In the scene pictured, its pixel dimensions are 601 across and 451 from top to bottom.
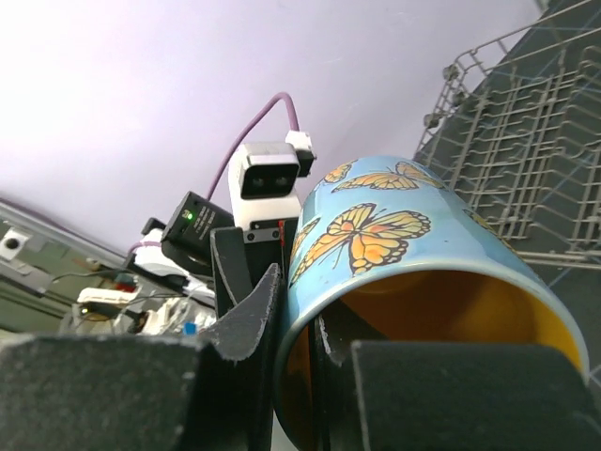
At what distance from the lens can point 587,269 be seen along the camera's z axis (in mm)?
454

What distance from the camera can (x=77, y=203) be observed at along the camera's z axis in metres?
0.770

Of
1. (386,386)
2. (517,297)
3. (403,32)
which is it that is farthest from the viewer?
(403,32)

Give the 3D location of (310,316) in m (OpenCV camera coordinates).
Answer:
(0.002, 0.023, 0.093)

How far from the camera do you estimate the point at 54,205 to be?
0.762 meters

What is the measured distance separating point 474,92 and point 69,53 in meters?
0.787

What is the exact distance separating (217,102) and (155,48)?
0.471 ft

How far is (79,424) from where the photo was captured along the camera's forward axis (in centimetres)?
2.9

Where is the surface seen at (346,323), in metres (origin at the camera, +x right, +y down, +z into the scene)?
(0.011, 0.023, 0.087)

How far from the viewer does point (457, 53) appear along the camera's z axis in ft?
2.578

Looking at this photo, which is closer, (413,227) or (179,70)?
(413,227)

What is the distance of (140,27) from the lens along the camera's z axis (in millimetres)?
652

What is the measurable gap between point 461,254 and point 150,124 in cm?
75.4

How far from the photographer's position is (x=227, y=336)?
76 millimetres

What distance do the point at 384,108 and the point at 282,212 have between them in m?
0.598

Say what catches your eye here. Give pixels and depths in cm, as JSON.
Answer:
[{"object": "blue butterfly mug", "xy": [395, 243], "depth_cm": 9.7}]

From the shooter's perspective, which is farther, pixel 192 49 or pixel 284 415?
pixel 192 49

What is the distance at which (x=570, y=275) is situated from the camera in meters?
0.465
